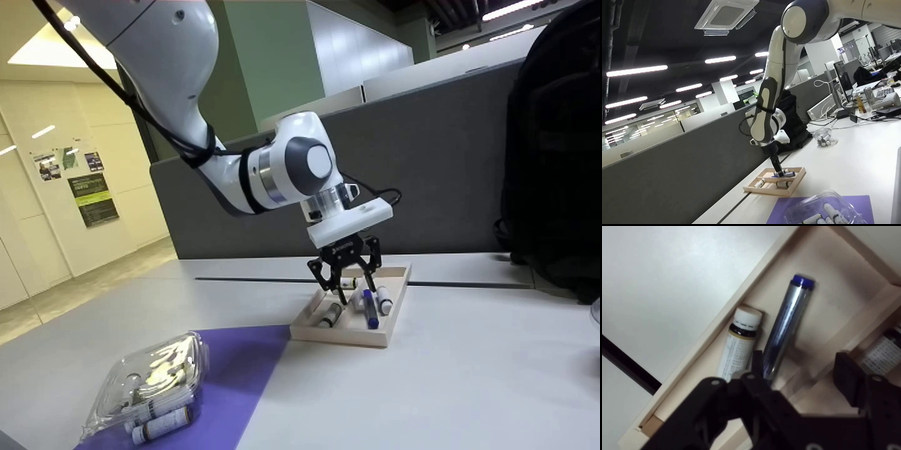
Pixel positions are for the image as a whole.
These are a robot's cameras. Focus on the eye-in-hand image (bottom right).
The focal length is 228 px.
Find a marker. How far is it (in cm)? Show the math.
Pixel: (786, 322)
Edges: (773, 325), (794, 333)
Size in the image = √((794 − 773)² + (333 − 325)²) = 22 px
True size ≈ 1.9 cm
Distance from the camera = focal length × true size ÷ size in the image = 228 × 1.9 ÷ 22 = 19.7 cm
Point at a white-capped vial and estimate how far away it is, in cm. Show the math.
Pixel: (738, 350)
Edges: (725, 340), (753, 348)
Size in the image = √((753 − 725)² + (348 − 340)²) = 29 px
True size ≈ 2.4 cm
Distance from the camera = focal length × true size ÷ size in the image = 228 × 2.4 ÷ 29 = 18.9 cm
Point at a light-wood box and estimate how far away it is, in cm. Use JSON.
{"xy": [732, 306], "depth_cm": 17.8}
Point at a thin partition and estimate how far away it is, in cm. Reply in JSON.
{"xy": [882, 309], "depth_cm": 16.4}
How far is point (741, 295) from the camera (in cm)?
17.3
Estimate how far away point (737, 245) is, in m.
0.186
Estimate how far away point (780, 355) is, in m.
0.189
